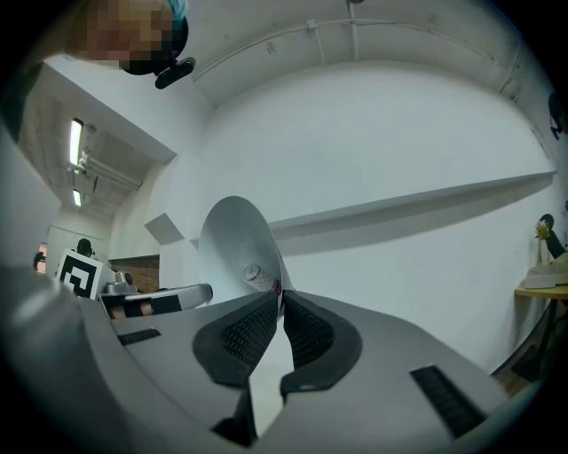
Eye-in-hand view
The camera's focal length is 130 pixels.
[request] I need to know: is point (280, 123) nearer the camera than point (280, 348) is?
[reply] No
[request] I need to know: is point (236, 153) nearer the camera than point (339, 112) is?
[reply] No
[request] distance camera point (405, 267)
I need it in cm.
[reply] 48.9 centimetres
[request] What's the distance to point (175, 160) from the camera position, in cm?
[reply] 79.2 centimetres
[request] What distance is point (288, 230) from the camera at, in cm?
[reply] 72.5 centimetres
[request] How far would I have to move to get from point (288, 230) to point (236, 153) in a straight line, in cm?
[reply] 60.9 centimetres
